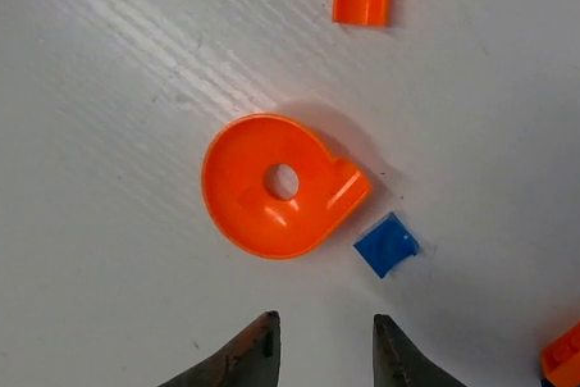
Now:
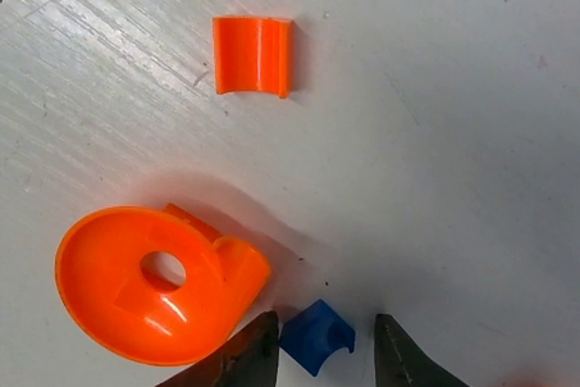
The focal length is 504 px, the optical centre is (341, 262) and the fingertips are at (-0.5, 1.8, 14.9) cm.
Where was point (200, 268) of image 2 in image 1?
[312, 182]
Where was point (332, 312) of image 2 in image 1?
[400, 224]
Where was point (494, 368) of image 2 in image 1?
[547, 290]
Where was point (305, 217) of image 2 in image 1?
[390, 134]
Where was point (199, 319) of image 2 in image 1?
[299, 225]
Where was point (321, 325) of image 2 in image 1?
[390, 235]
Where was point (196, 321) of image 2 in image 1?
[296, 226]
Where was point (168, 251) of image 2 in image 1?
[288, 164]
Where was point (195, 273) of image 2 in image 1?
[305, 186]
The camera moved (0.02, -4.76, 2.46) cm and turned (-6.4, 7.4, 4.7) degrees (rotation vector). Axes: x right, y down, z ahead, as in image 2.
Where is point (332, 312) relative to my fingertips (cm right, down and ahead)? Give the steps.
In image 1: (400, 224)
Lens distortion: small
Without the rotation = (400, 224) rotated by (6.4, -7.4, -4.7) degrees = (329, 165)
Disparity in y = 165 - 312 = -147 px
Pixels from centre = 165 - 262 = -97 px
Depth = (focal length · move down - pixels from centre · move ahead) / disparity = (504 · (-4.76) - (-97) · 2.46) / (-147) = (-2399.04 - (-238.62)) / (-147) = -2160.42 / (-147) = 14.7 cm
Right of the camera = (x - centre x) · depth / focal length = (332 - 341) · 14.7 / 504 = -0.3 cm
Down from the camera = (y - centre y) · depth / focal length = (312 - 262) · 14.7 / 504 = 1.5 cm
Offset = (right, down, depth) - fingertips = (-0.3, 1.5, 14.7) - (-0.5, 1.8, 14.9) = (0.2, -0.3, -0.2) cm
Between the fingers? yes
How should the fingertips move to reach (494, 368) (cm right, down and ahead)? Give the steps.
In image 1: (547, 290)
Lens distortion: small
Without the rotation = (547, 290) rotated by (6.4, -7.4, -4.7) degrees = (474, 220)
Disparity in y = 220 - 368 = -148 px
Pixels from centre = 220 - 262 = -42 px
Depth = (focal length · move down - pixels from centre · move ahead) / disparity = (504 · (-4.76) - (-42) · 2.46) / (-148) = (-2399.04 - (-103.32)) / (-148) = -2295.72 / (-148) = 15.5 cm
Right of the camera = (x - centre x) · depth / focal length = (494 - 341) · 15.5 / 504 = 4.7 cm
Down from the camera = (y - centre y) · depth / focal length = (368 - 262) · 15.5 / 504 = 3.3 cm
Offset = (right, down, depth) - fingertips = (4.7, 3.3, 15.5) - (-0.5, 1.8, 14.9) = (5.2, 1.5, 0.6) cm
Between the fingers? no
